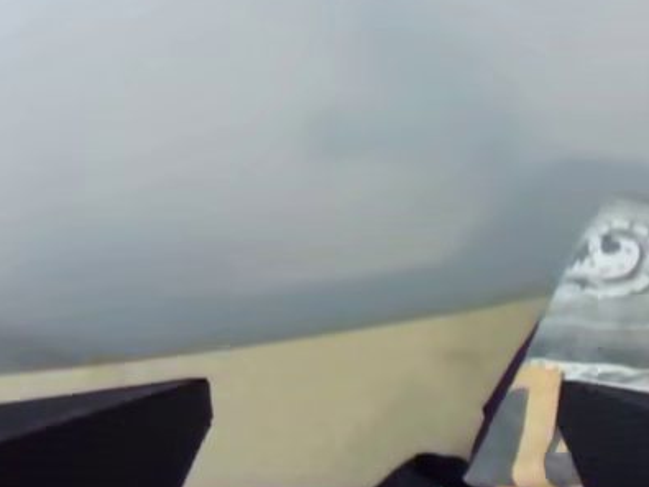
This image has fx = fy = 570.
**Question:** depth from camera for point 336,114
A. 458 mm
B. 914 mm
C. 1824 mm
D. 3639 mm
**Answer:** A. 458 mm

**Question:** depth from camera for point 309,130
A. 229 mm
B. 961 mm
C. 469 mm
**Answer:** C. 469 mm

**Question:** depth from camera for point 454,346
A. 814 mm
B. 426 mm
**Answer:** B. 426 mm

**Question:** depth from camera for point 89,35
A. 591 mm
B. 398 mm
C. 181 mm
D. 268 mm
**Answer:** B. 398 mm

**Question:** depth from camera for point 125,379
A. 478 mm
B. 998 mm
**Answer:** A. 478 mm

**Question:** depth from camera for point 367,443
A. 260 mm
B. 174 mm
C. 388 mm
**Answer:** C. 388 mm

